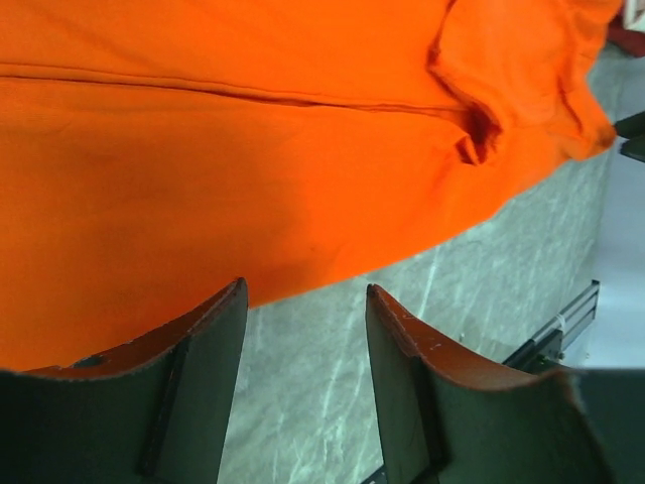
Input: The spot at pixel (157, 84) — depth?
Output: 14.7 cm
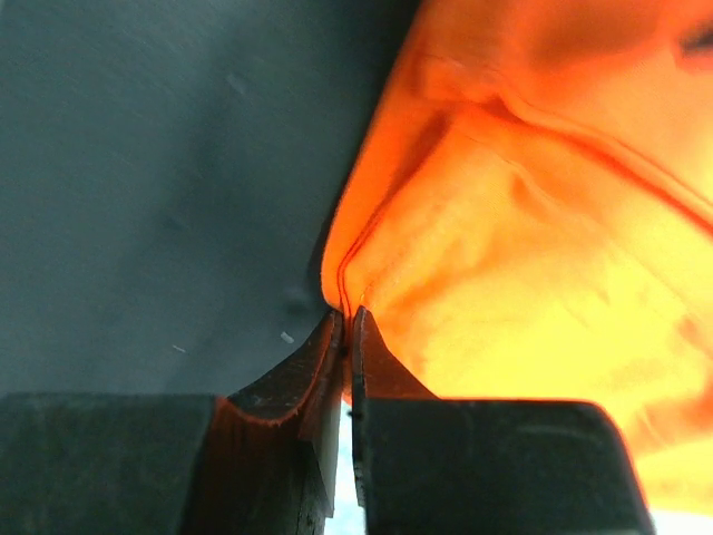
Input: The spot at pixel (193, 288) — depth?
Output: 13.8 cm
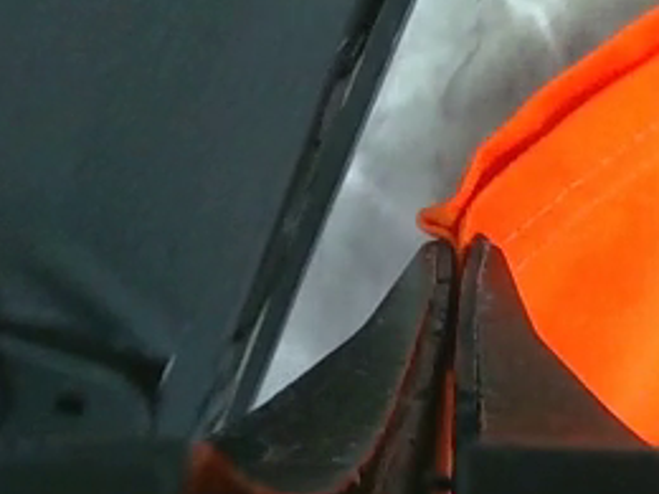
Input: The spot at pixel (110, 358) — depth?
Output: 20.6 cm
